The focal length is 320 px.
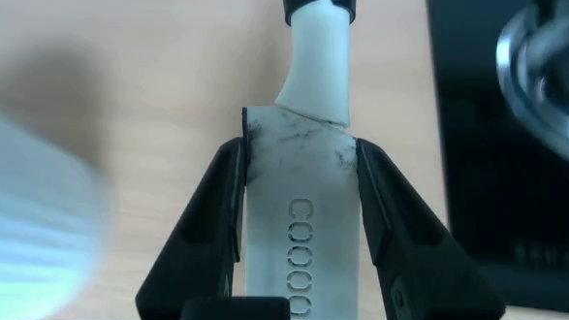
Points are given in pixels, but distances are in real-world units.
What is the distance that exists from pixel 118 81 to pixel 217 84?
0.375 ft

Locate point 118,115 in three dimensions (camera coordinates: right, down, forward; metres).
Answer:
(-0.190, -0.050, 0.356)

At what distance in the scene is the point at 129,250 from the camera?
0.321 meters

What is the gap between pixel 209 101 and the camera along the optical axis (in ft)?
1.158

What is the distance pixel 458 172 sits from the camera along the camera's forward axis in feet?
1.133

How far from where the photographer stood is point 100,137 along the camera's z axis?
1.177 feet

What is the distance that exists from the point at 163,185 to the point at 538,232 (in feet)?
1.292

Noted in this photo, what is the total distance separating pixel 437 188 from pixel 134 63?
0.365m

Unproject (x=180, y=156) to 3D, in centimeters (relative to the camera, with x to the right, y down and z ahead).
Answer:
(-11.8, -0.4, 35.6)

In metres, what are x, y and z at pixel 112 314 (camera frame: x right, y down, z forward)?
(-0.166, 0.150, 0.302)

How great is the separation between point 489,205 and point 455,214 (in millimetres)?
38

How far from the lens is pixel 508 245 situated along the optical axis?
322 millimetres

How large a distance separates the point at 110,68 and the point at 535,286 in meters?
0.499

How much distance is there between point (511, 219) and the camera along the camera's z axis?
1.081 ft

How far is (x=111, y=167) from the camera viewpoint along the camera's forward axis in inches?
13.90

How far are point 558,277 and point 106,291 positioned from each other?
441mm

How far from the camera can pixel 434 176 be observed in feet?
1.142

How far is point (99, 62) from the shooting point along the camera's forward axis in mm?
356
